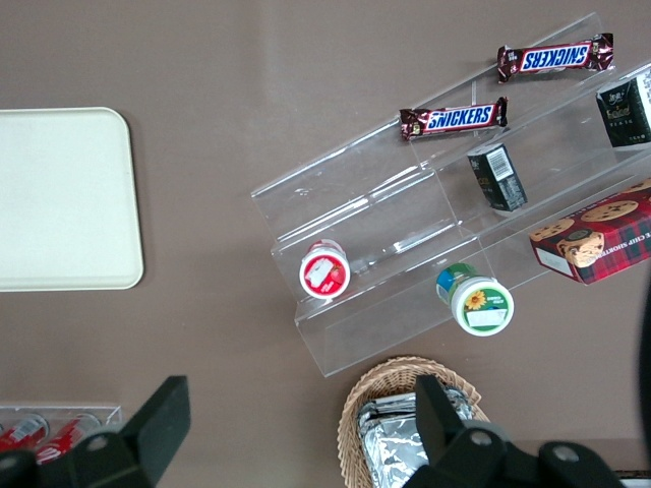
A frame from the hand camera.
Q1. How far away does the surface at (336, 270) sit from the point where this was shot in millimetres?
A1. Close to 407 millimetres.

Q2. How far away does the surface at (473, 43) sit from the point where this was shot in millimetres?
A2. Close to 521 millimetres.

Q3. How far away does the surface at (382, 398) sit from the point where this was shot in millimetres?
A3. Close to 575 millimetres.

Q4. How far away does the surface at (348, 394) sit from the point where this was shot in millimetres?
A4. Close to 610 millimetres.

